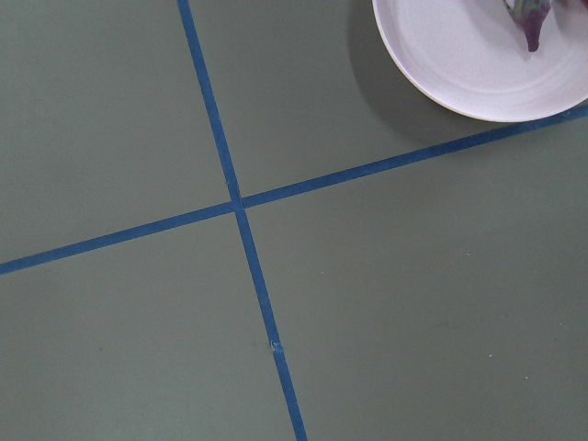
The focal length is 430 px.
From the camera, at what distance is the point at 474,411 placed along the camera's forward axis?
394 millimetres

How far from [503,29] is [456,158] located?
0.386 feet

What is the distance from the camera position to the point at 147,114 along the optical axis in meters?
0.40

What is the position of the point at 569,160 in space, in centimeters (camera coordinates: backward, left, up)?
(-38.4, -24.7, 5.7)

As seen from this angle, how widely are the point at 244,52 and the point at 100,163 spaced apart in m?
0.17

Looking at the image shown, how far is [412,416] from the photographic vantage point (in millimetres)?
397

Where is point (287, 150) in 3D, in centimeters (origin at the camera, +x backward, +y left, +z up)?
(-39.2, 0.7, 6.7)

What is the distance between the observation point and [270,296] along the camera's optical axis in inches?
15.65

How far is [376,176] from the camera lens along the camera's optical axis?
0.39 m

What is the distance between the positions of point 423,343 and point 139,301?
267 millimetres

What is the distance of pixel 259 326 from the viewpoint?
1.308ft

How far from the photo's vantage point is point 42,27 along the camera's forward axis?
396 mm

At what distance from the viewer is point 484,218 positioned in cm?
38.8

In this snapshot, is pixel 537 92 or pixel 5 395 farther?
pixel 5 395

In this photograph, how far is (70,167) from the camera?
39.9cm

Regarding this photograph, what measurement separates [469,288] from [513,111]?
15.8 cm

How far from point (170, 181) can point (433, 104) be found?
0.25 metres

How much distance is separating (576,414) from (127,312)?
1.403 ft

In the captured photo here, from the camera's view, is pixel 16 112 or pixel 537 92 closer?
pixel 537 92

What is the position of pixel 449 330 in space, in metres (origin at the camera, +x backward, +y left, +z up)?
(-0.393, -0.143, -0.099)
